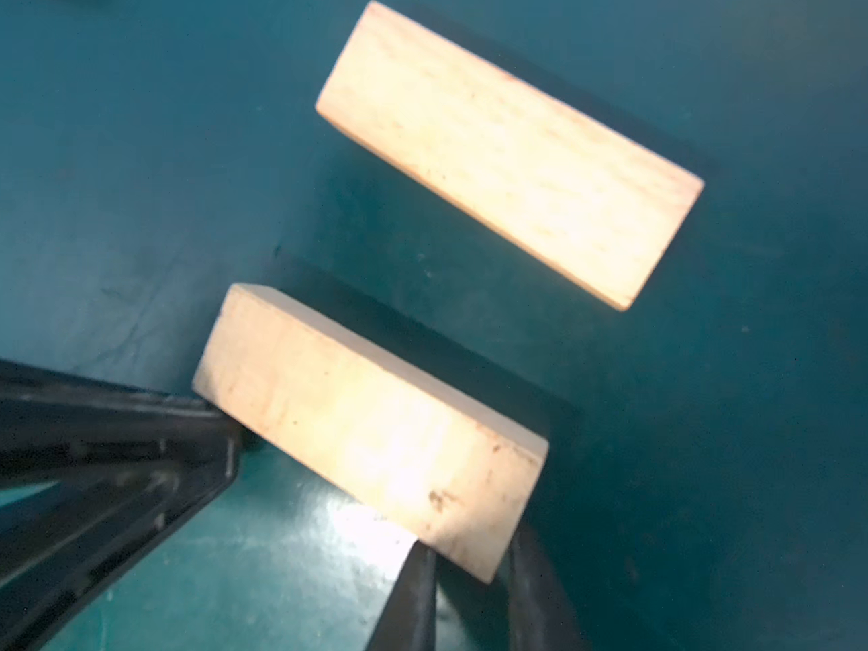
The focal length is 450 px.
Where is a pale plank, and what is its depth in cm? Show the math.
Location: (443, 464)
Opposite edges: (209, 339), (521, 513)
Apparent size = √((521 - 209)² + (513 - 339)²) = 357 px
Real size ≈ 7.6 cm
Distance from the camera = focal length · real size / apparent size = 450 · 7.6 / 357 = 9.6 cm
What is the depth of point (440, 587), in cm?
10.1
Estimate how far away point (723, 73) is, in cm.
9.4
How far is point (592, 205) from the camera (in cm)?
8.4
